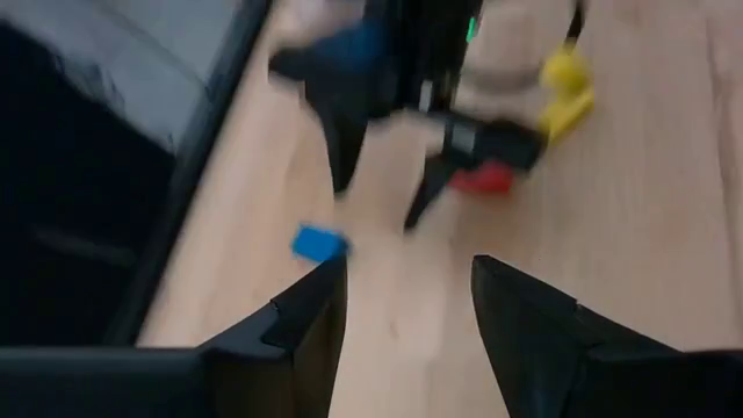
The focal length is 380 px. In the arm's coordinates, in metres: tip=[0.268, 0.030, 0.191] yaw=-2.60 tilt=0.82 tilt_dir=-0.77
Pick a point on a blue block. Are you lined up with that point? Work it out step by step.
Blue block: at (318, 244)
Going straight down, the gripper lands at: (461, 346)
Offset right in the image ≈ -0.116 m
Offset up in the image ≈ 0.090 m
Image right, in the arm's axes = (cos(yaw), sin(yaw)) = (cos(-2.60), sin(-2.60)) = (-0.857, -0.516)
Image up, in the arm's axes = (-sin(yaw), cos(yaw)) = (0.516, -0.857)
Move = offset right × image right + offset up × image up = -0.116 × (-0.857, -0.516) + 0.090 × (0.516, -0.857) = (0.146, -0.017) m
Target = tip + move = (0.268, 0.030) + (0.146, -0.017) = (0.414, 0.013) m
Length of the move = √(0.146² + (-0.017)²) = 0.147 m
Lined up (within 0.02 m)? 0.147 ≥ 0.02, so no
